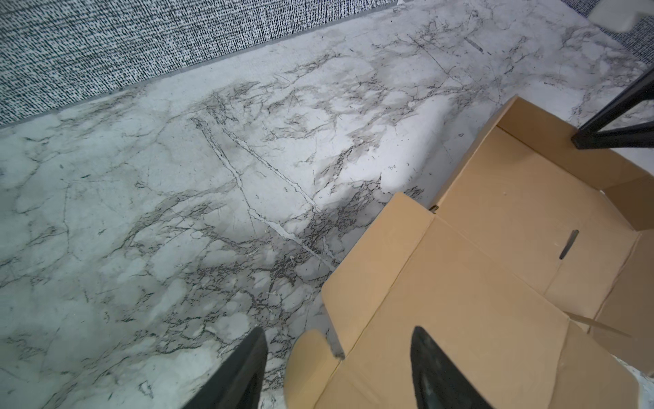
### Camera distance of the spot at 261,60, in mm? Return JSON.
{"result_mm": 343}

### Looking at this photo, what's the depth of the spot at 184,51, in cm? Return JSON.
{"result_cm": 33.8}

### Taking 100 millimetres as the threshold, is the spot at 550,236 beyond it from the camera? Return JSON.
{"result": true}

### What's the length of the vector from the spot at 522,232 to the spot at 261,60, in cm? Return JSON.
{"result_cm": 41.0}

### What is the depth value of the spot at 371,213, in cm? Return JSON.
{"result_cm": 26.8}

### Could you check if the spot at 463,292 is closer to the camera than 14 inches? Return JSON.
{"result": true}

